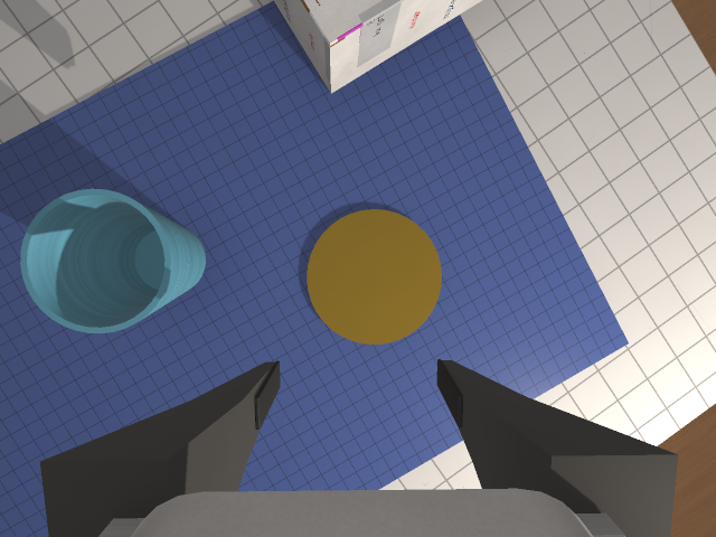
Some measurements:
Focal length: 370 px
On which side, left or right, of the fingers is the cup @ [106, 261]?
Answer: left
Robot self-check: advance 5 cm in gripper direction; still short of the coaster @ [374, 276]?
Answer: yes
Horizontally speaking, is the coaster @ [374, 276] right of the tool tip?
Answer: yes
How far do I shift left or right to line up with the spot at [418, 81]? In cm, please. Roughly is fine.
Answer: right 4 cm
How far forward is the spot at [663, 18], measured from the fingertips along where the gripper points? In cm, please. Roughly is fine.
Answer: 14 cm
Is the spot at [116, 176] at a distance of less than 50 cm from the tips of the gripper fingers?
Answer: yes
